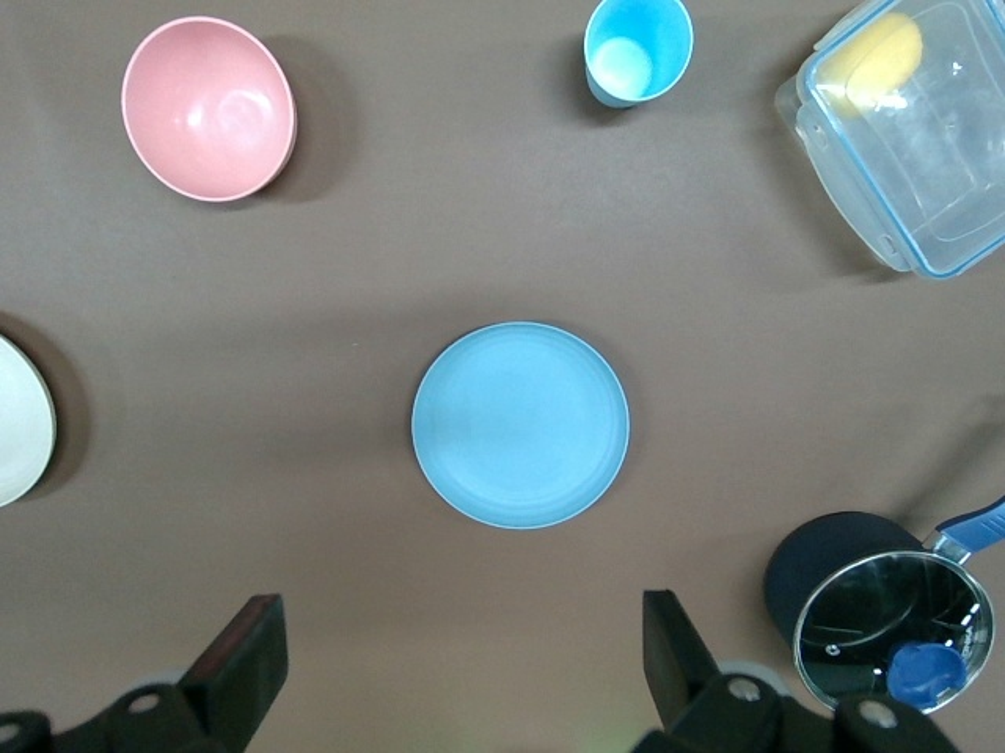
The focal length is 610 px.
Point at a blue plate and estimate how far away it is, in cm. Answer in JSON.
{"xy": [522, 407], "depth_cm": 57.6}
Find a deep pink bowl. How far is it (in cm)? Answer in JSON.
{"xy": [208, 98], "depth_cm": 50.5}
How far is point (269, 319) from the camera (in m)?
0.565
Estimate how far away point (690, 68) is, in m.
0.505
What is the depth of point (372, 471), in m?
0.598
